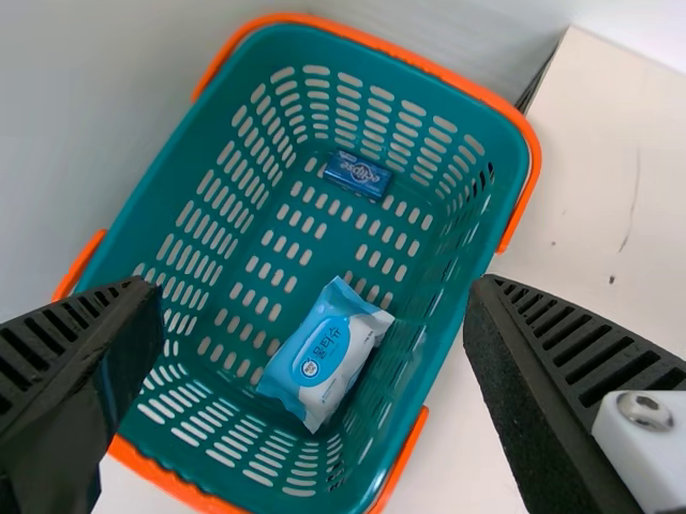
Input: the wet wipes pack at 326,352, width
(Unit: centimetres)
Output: 8.2 centimetres
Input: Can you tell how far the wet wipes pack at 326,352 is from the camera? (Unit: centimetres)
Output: 43.3 centimetres
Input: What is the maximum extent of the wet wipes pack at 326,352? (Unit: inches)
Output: 5.6 inches
